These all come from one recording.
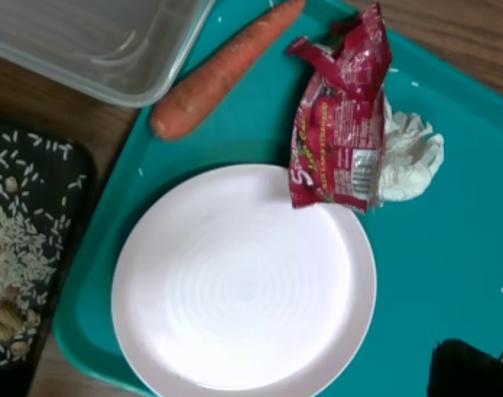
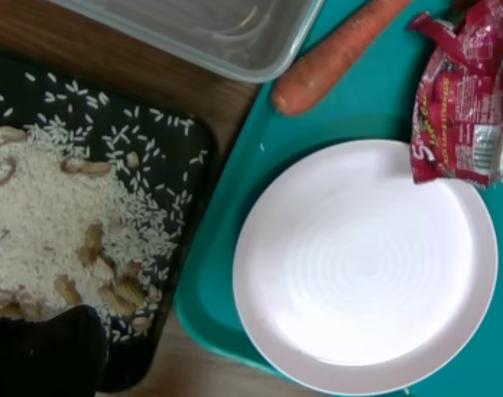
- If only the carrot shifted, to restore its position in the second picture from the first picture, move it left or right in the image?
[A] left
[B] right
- B
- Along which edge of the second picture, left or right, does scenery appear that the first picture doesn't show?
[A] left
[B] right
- A
